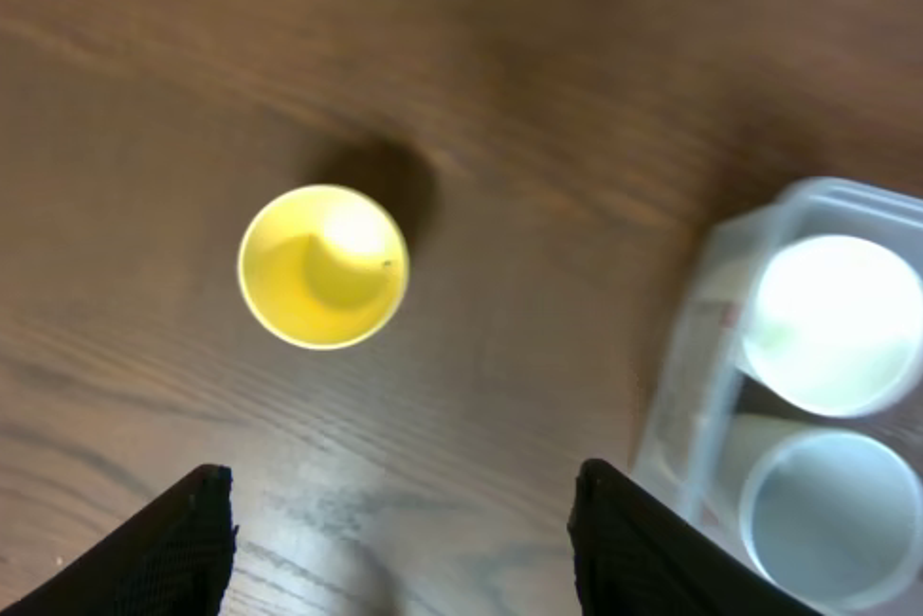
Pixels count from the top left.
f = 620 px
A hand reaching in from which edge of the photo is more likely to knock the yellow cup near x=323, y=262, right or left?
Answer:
Left.
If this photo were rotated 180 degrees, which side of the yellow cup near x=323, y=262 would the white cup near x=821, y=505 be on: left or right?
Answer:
Left.
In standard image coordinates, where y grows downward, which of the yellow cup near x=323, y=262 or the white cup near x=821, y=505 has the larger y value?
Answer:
The white cup.
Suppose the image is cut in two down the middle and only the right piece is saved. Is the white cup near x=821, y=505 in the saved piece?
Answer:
Yes.
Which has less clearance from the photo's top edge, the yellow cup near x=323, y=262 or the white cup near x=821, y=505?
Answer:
The yellow cup.
